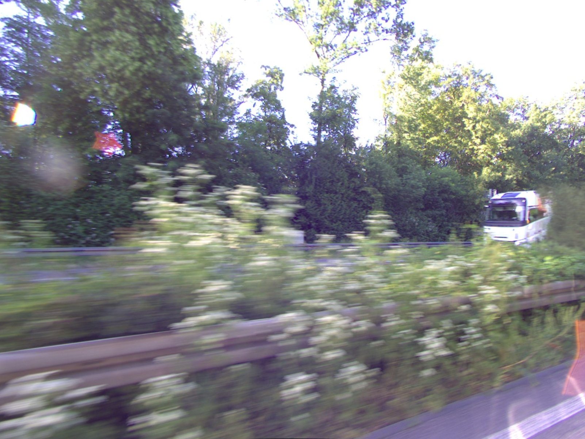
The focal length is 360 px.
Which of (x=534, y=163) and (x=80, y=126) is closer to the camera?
(x=80, y=126)

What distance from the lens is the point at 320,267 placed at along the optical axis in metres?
3.21

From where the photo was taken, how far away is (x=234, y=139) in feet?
60.7

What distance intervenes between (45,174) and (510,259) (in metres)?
18.2

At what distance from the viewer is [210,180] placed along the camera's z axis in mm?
18747

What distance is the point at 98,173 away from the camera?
17.4 metres

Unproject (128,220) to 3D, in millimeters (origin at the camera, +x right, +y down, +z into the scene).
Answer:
(-7823, 50, 17256)

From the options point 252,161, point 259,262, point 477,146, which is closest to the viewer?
point 259,262

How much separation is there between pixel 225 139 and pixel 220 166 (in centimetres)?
274

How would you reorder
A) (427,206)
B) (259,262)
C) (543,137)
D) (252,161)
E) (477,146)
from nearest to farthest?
(259,262), (252,161), (427,206), (477,146), (543,137)

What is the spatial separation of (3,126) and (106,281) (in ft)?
51.7

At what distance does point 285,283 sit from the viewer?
317 centimetres

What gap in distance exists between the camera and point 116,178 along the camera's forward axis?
17.4 m

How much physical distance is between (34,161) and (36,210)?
2942 millimetres

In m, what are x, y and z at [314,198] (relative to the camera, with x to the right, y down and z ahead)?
(1.45, -1.35, 23.80)

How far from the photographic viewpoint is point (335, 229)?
76.0ft

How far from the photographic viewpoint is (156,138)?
726 inches

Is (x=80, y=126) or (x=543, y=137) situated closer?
(x=80, y=126)

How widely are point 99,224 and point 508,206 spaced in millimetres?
22533

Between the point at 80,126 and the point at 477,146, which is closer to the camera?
the point at 80,126

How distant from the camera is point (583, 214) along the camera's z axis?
23.1 m

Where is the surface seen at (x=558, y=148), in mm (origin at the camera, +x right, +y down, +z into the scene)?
(35328, -8994, 47496)

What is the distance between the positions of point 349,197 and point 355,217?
1.62 m
